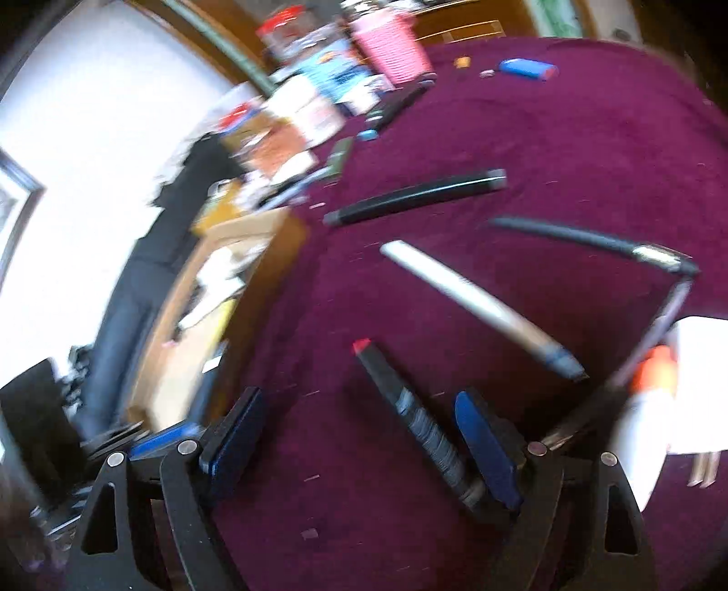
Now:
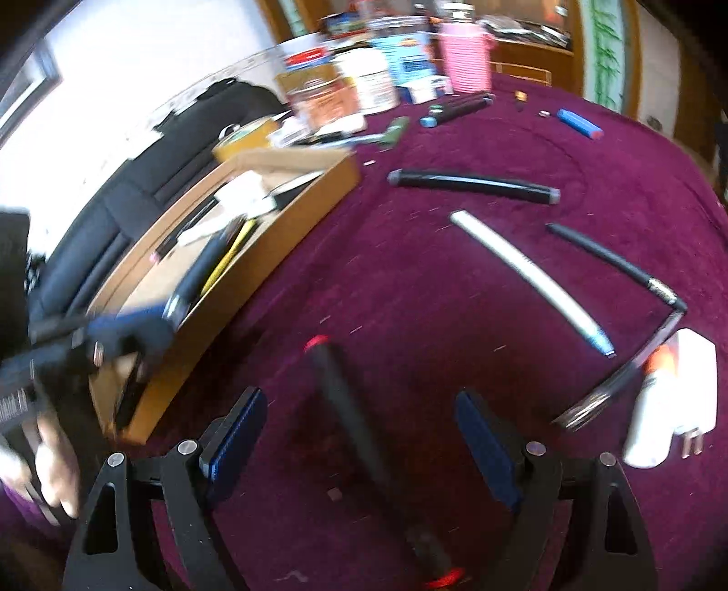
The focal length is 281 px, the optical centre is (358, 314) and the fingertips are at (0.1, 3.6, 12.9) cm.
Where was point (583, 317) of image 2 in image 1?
[537, 337]
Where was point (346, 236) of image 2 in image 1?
[301, 298]
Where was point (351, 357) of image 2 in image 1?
[315, 422]
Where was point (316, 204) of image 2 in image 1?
[270, 273]
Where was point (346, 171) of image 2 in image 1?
[291, 227]
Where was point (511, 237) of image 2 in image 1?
[446, 255]
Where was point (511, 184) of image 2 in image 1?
[445, 186]
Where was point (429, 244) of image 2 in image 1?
[374, 284]
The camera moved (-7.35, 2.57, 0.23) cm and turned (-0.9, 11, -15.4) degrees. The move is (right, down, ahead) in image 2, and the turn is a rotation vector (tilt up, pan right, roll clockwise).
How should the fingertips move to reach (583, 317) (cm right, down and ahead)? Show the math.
In image 1: (537, 337)
Lens distortion: too large to triangulate
Estimated depth ≈ 12.9 cm
Right of the camera ≈ 13.5 cm
Down from the camera ≈ 0.2 cm
Offset = (right, down, depth) - fingertips = (13.5, 0.2, 12.9) - (0.1, 3.6, 12.9) = (13.4, -3.4, 0.0) cm
Would closing now pinch that exact spot? no
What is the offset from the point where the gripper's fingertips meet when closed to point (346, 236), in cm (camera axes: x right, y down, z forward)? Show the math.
In image 1: (301, 298)
Lens distortion: small
With the camera's turn undone = (301, 298) rotated by (0.9, -11, 15.4) degrees = (250, 270)
Disparity in x = 250 - 346 = -96 px
Pixels from centre = 250 - 358 = -108 px
Depth = (focal length * move right - pixels from centre * move ahead) / disparity = (281 * (-7.35) - (-108) * 0.23) / (-96) = (-2065.35 - (-24.84)) / (-96) = -2040.51 / (-96) = 21.3 cm
Right of the camera ≈ -1.0 cm
Down from the camera ≈ -6.1 cm
Offset = (right, down, depth) - fingertips = (-1.0, -6.1, 21.3) - (0.1, 3.6, 12.9) = (-1.1, -9.7, 8.4) cm
Would closing now pinch that exact spot? no
